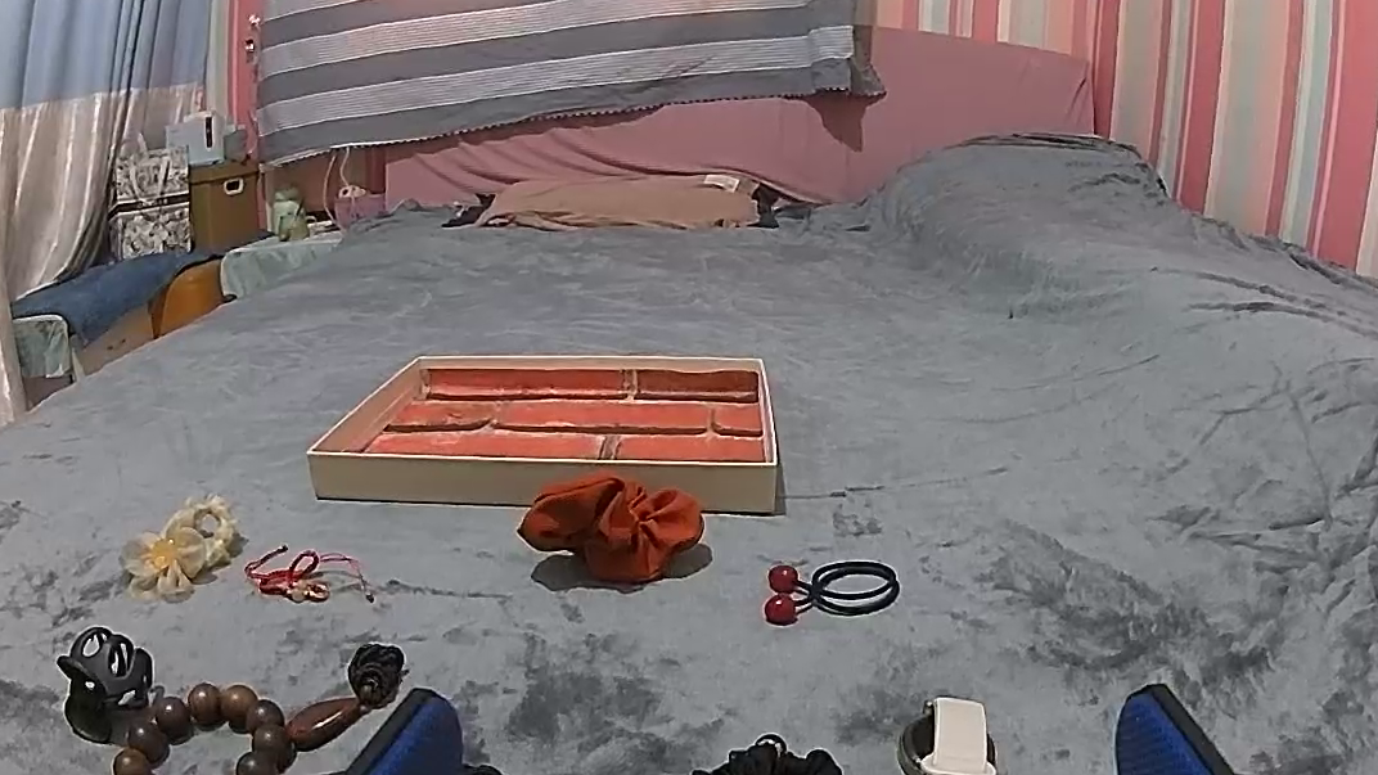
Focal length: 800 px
(1) In terms of actual size, which is smaller: the white watch or the orange scrunchie? Return JSON.
Solution: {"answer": "white watch"}
(2) Where is the white watch relative to the orange scrunchie in the image, left or right? Return JSON.
Solution: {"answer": "right"}
(3) To place the orange scrunchie at the white watch, would a person move it down or up in the picture? Return JSON.
Solution: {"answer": "down"}
(4) Relative to where the white watch is, is the orange scrunchie farther from the lens or closer to it? Return JSON.
Solution: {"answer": "farther"}
